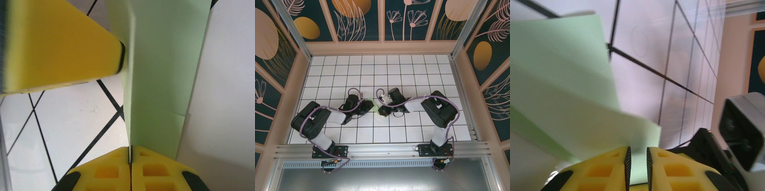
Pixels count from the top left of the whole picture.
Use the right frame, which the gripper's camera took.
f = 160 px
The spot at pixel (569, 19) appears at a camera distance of 82 mm.
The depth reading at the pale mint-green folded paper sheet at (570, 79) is 86 mm.
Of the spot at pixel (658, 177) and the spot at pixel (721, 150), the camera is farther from the spot at pixel (721, 150).
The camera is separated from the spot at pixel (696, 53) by 308 mm.
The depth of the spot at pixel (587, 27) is 92 mm.
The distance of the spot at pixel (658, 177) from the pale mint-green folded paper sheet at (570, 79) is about 65 mm.
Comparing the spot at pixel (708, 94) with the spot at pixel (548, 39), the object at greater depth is the spot at pixel (708, 94).
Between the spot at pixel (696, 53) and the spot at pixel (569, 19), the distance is 276 mm.
